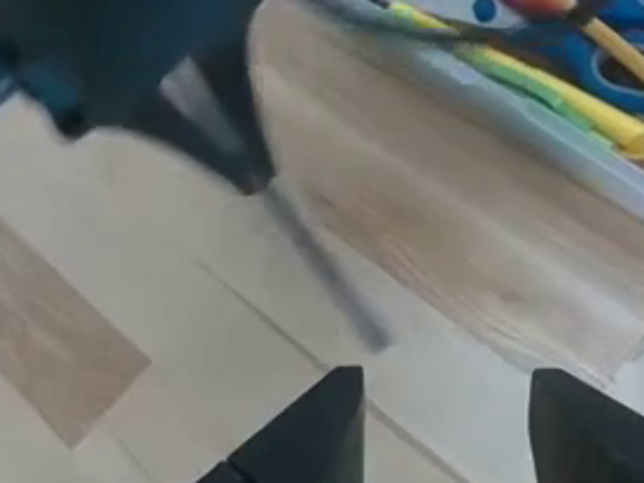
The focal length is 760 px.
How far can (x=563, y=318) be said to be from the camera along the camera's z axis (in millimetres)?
283

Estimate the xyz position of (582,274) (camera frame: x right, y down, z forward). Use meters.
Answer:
(0.101, 0.013, 0.289)

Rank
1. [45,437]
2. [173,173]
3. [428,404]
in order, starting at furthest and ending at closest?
[173,173], [45,437], [428,404]

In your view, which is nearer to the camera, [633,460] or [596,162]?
[633,460]

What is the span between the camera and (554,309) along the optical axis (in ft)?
0.94

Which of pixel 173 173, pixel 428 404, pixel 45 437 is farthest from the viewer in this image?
pixel 173 173

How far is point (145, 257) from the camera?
338mm

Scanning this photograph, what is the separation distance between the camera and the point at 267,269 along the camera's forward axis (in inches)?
12.66

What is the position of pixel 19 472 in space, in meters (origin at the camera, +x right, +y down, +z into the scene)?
(-0.120, 0.092, 0.308)

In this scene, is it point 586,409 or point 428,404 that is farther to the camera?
point 428,404

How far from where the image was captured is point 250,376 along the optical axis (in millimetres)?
303

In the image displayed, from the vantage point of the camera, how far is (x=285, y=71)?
365 millimetres

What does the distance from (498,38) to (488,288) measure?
0.11m

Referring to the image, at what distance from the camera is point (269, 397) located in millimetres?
297

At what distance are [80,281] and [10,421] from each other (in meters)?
0.06

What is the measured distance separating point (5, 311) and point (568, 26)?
0.884 feet

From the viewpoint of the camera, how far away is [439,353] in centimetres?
28.9

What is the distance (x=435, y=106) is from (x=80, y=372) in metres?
0.19

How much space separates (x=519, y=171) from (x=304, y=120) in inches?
3.94

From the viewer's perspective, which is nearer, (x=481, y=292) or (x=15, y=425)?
(x=481, y=292)

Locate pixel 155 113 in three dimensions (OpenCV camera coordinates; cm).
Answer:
(-5.2, -4.0, 24.5)

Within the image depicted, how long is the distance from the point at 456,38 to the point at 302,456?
0.28 m

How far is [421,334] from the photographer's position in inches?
11.57
